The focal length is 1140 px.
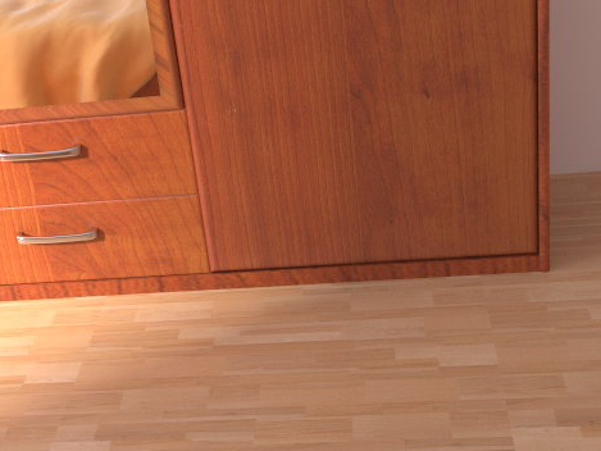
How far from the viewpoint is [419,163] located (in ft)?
7.66

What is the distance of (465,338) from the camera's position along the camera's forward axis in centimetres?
224

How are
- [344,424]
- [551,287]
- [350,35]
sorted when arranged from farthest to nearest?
[551,287], [350,35], [344,424]

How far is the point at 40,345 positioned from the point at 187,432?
1.55 ft

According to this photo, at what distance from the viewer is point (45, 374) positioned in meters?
2.25

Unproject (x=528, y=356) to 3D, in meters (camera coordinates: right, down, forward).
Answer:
(0.42, 0.24, 2.17)

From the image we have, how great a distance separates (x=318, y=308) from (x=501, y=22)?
68 centimetres

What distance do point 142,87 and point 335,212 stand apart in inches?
18.8

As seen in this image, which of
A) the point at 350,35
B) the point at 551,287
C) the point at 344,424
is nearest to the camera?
the point at 344,424

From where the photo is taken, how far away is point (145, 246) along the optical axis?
2458mm

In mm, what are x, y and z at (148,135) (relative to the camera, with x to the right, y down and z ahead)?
(-316, -187, 2334)

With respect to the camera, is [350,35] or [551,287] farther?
[551,287]

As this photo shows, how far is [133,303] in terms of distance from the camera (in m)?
2.47

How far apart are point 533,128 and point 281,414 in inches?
29.8

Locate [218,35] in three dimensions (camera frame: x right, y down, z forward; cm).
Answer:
(-16, -37, 222)

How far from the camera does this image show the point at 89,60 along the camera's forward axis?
225 centimetres

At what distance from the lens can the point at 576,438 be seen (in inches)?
76.8

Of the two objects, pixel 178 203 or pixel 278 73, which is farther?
pixel 178 203

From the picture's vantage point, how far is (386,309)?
2.36 meters

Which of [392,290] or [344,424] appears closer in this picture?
[344,424]

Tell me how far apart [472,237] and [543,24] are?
1.54 ft

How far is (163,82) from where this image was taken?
227cm

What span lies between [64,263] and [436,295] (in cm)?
81
